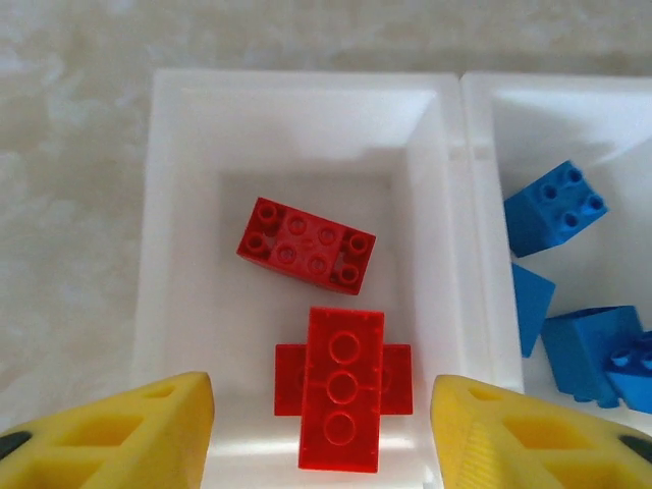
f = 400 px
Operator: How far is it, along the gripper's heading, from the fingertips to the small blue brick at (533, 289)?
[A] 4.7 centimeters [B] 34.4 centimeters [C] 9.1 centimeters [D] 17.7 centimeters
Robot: [C]
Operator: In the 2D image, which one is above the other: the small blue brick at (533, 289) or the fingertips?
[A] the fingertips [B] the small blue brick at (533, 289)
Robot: [B]
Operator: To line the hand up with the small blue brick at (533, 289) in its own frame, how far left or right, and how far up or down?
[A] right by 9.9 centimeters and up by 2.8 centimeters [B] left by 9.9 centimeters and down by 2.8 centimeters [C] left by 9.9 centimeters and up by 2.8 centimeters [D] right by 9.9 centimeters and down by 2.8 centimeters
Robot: [D]
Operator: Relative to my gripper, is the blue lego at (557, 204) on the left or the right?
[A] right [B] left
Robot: [A]
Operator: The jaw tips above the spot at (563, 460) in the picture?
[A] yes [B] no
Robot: [A]
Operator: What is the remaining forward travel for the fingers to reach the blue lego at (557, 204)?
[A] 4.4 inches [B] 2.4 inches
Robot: [A]
